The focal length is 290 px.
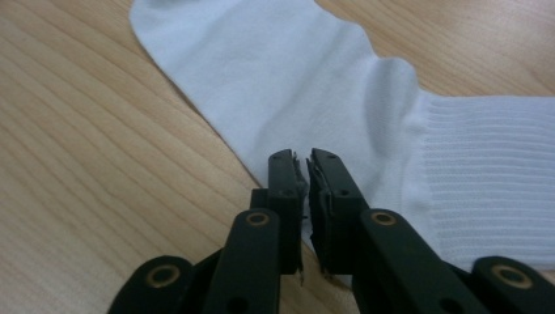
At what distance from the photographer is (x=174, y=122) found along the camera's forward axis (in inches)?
5.06

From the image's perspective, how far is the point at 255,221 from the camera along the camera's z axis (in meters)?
0.07

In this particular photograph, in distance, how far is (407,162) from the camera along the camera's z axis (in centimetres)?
12.0

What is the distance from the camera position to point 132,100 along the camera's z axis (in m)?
0.13

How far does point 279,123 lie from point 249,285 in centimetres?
8.6

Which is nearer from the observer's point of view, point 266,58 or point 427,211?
point 427,211

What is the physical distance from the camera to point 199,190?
0.386ft

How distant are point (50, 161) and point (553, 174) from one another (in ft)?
0.70

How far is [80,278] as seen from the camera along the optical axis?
0.351 ft

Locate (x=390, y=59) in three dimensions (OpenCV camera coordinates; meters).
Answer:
(0.055, -0.047, 0.138)

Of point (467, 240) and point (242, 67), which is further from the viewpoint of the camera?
point (242, 67)

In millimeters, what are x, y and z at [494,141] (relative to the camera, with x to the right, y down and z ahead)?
(94, -6, 122)

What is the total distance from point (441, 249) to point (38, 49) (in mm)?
209

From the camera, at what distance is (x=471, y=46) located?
0.14m

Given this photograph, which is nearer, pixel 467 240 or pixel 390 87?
pixel 467 240

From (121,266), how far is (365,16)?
161mm

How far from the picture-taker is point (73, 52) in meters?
0.14

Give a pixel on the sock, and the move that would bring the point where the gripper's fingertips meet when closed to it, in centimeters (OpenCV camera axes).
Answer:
(295, 72), offset (0.0, -4.7, 2.4)
